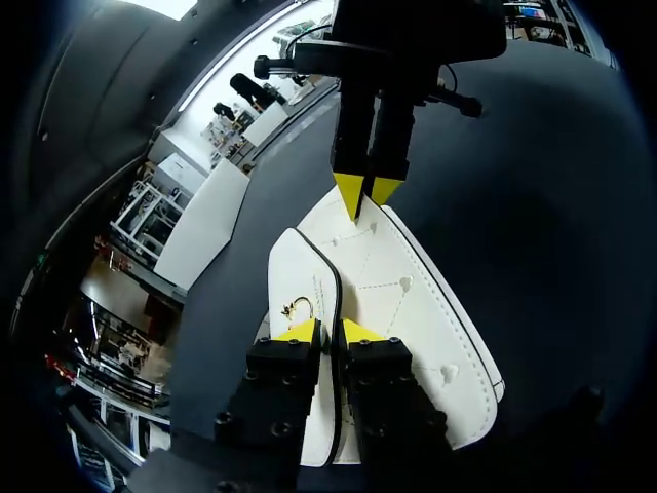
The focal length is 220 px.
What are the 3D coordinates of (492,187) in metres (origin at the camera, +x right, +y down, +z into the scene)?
(0.145, -0.051, 0.147)

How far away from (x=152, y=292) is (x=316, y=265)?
3616mm

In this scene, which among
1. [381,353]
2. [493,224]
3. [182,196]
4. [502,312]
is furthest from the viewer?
[182,196]

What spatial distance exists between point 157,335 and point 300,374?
431.5 centimetres

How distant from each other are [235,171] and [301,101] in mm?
1259

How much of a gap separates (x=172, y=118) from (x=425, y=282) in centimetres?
691.2

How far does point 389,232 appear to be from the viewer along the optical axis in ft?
0.414

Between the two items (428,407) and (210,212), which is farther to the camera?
(210,212)

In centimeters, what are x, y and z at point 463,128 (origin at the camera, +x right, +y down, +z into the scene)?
(16.8, -14.5, 20.3)

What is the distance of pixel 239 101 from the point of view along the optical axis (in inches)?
171.51

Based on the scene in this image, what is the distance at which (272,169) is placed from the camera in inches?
25.85

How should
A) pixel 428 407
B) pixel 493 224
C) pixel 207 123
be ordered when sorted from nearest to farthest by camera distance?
pixel 428 407, pixel 493 224, pixel 207 123

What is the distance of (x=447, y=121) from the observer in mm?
230

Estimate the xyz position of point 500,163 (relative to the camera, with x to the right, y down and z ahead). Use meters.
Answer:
(0.165, -0.078, 0.149)

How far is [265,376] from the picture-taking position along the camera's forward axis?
0.069 m

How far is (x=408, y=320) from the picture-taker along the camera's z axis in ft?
0.312

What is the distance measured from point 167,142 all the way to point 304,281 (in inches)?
258.33

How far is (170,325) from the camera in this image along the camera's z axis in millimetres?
3024

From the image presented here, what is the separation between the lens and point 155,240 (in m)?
2.752

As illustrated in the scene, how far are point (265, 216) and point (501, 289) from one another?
1.441ft

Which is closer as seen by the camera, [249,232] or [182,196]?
[249,232]

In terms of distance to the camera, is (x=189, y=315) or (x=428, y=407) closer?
(x=428, y=407)

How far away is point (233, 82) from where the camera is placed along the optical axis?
3.417m
